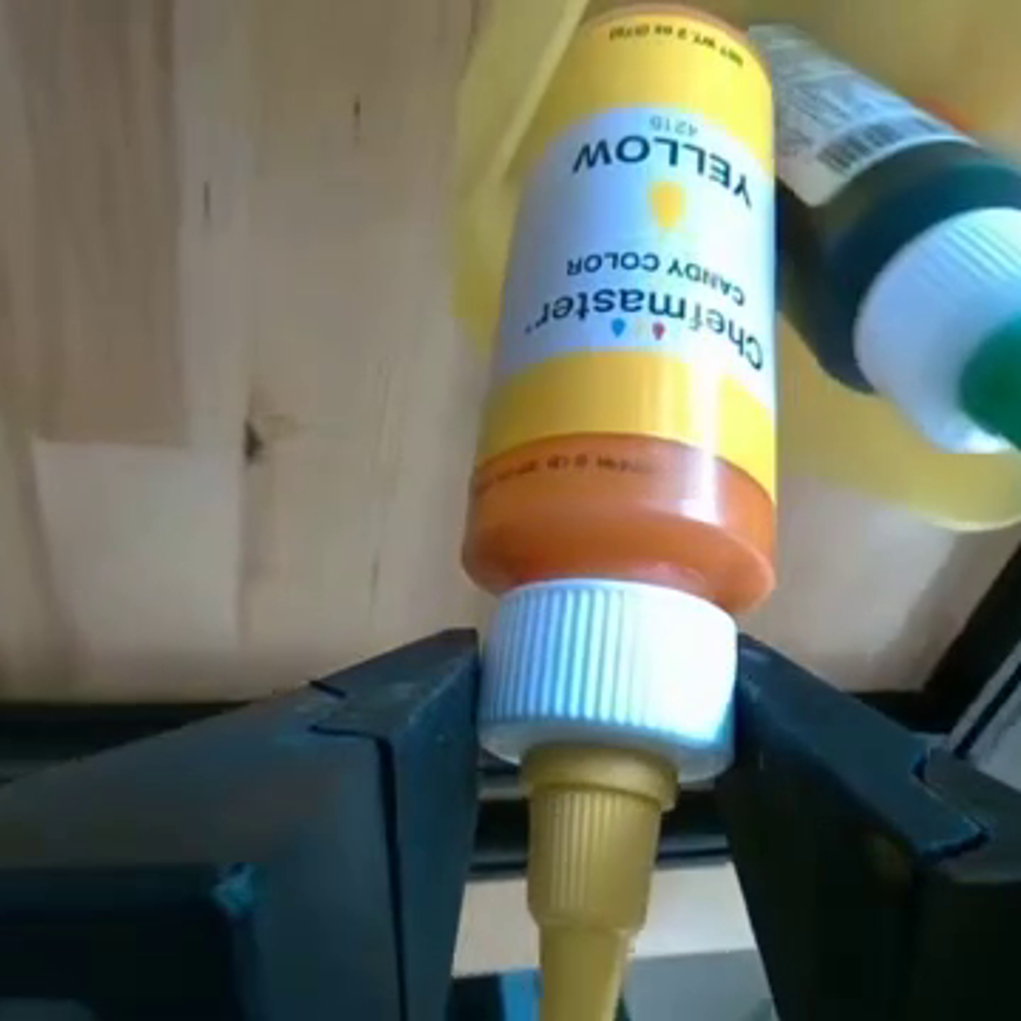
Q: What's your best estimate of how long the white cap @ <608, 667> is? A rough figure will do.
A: 1 inch
